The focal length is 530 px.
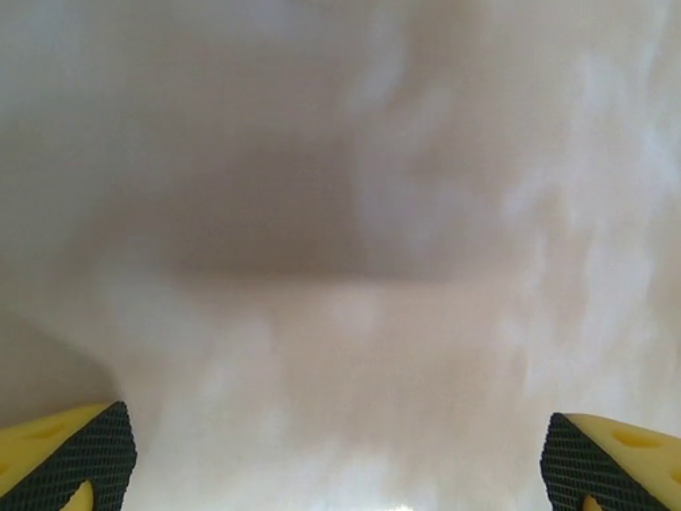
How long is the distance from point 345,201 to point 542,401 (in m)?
0.078

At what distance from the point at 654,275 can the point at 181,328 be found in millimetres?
129

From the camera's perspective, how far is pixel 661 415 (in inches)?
6.37

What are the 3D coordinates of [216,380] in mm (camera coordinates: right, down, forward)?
(-24, 24, 101)

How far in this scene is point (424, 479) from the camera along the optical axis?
12.7 centimetres

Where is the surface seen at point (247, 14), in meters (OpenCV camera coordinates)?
(-0.016, -0.043, 0.092)

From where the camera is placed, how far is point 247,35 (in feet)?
0.304

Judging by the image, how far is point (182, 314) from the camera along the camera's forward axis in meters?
0.096

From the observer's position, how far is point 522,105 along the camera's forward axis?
121mm

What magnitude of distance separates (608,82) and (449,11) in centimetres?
5.0

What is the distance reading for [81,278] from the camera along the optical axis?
8.8 centimetres

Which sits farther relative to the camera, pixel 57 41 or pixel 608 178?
pixel 608 178

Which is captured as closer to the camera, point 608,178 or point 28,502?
point 28,502

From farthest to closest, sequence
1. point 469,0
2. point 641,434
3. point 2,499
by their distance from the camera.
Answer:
1. point 469,0
2. point 641,434
3. point 2,499

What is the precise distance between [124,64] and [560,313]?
11.5cm

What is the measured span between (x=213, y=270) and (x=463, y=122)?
6.2cm

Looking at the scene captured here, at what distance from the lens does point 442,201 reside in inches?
4.56

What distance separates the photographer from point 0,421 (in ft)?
0.284

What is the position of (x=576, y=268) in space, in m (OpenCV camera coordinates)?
(0.061, 0.003, 0.136)

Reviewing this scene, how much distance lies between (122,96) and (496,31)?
7.9 cm

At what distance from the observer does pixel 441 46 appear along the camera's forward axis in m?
0.109

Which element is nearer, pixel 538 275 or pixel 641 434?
pixel 641 434

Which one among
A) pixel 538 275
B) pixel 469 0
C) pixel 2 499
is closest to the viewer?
pixel 2 499
